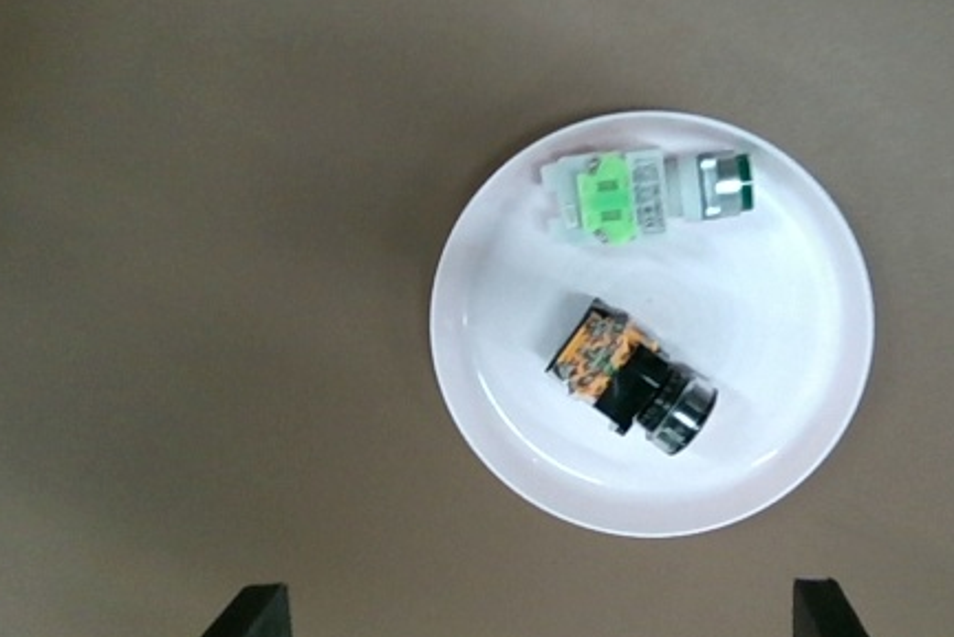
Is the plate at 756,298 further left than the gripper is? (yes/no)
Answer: No.
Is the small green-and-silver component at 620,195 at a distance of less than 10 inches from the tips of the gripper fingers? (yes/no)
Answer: Yes.
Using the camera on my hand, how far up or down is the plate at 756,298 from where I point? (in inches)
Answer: Up: 1.2 inches.
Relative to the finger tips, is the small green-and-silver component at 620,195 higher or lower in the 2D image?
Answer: Higher.
